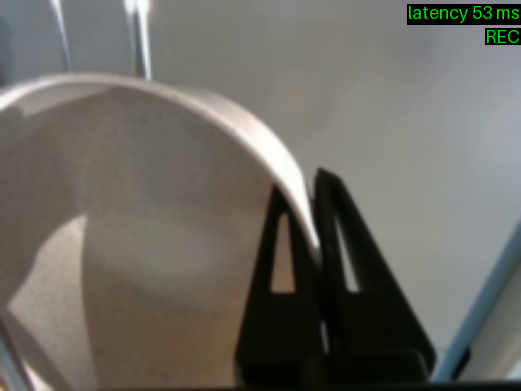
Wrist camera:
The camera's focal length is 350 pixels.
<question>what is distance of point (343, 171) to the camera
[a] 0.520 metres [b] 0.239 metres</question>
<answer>b</answer>
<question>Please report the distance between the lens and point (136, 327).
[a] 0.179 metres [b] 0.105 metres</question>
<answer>a</answer>
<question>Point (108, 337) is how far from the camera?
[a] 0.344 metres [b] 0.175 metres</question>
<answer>b</answer>
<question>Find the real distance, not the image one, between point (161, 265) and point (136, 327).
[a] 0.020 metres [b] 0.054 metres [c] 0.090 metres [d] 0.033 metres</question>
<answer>d</answer>
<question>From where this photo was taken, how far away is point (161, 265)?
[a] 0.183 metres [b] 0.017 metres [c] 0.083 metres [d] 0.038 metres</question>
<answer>a</answer>
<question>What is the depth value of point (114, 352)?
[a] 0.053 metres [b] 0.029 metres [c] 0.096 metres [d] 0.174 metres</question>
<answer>d</answer>
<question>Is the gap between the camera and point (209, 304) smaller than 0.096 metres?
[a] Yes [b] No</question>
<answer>b</answer>
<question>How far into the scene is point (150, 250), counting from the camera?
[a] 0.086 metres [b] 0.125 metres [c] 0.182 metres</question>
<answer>c</answer>
